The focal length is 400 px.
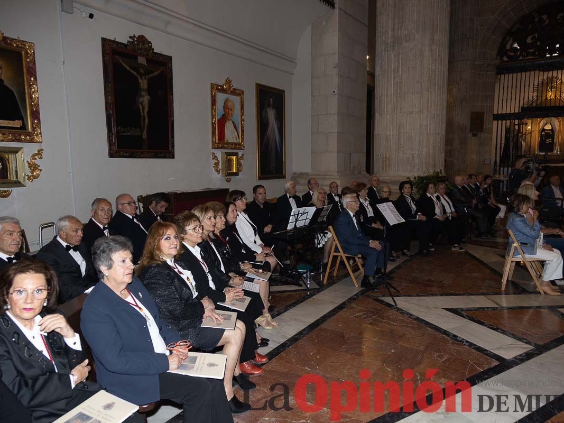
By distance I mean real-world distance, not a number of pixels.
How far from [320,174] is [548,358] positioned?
7224mm

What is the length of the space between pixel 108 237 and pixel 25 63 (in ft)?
13.1

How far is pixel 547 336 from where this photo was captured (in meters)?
4.12

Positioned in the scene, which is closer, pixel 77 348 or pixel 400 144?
pixel 77 348

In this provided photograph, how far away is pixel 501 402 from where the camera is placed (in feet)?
9.88

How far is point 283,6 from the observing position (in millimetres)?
9137

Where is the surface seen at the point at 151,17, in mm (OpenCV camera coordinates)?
(-2194, -3284, 6787)

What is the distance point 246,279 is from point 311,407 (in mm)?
1764

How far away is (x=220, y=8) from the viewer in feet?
26.2

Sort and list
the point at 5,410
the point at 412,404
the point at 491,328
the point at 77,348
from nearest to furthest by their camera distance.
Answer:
the point at 5,410 → the point at 77,348 → the point at 412,404 → the point at 491,328

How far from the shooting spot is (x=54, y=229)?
5.77 metres

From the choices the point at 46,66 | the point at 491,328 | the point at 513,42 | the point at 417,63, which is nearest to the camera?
the point at 491,328

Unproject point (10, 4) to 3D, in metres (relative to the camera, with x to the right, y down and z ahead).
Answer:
(-3.29, -2.52, 4.94)

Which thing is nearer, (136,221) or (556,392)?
(556,392)

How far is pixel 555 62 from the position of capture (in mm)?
14873

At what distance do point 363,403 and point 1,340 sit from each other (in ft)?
7.97

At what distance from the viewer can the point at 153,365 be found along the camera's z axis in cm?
230

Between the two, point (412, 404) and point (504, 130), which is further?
point (504, 130)

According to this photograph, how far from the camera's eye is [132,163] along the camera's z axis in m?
6.73

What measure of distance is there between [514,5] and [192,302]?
17458 millimetres

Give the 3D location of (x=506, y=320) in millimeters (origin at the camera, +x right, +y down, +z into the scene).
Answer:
(2620, 1276, 4556)

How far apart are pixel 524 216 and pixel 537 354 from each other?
7.95ft

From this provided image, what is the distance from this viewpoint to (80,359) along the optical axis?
230 centimetres
